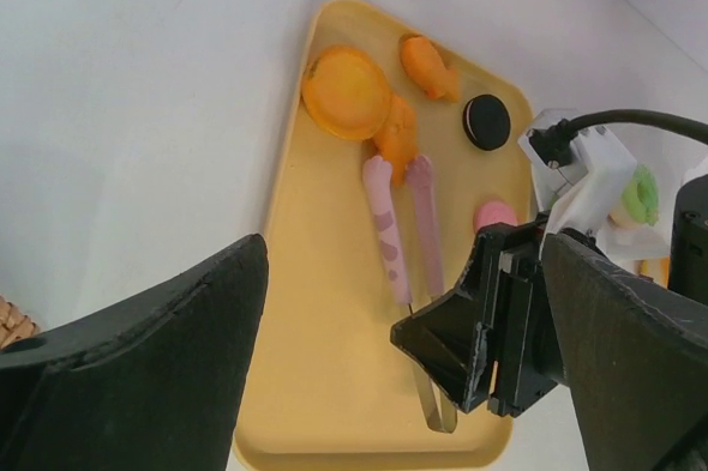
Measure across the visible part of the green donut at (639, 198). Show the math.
True span ≈ 6.1 cm
Edge pixels: (640, 164), (640, 223)
Apparent span = 223 - 164 = 59 px
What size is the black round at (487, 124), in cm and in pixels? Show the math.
True span ≈ 4.5 cm
Edge pixels: (474, 98), (498, 146)
Apparent span = sqrt((498 - 474)^2 + (146 - 98)^2) = 54 px
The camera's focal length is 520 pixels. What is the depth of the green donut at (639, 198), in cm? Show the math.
Distance from the camera = focal length * true span / apparent span = 520 * 6.1 / 59 = 53.8 cm
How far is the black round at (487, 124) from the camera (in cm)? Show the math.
Distance from the camera = focal length * true span / apparent span = 520 * 4.5 / 54 = 43.3 cm
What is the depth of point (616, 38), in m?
0.596
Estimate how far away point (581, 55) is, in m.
0.548
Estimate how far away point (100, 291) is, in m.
0.257
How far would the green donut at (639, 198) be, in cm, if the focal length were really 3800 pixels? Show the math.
Distance from the camera = focal length * true span / apparent span = 3800 * 6.1 / 59 = 392.9 cm
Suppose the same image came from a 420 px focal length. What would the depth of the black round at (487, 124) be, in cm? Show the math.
Distance from the camera = focal length * true span / apparent span = 420 * 4.5 / 54 = 35.0 cm
